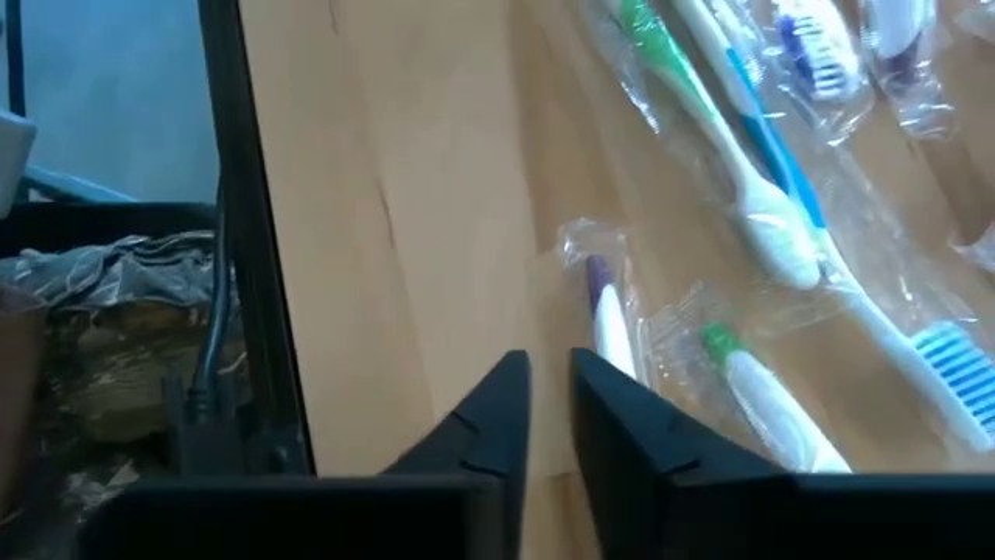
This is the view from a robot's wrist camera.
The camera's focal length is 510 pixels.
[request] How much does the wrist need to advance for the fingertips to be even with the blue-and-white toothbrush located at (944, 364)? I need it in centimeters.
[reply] 1.1
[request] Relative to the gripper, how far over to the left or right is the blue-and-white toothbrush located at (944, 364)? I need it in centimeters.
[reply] 9.6 to the right
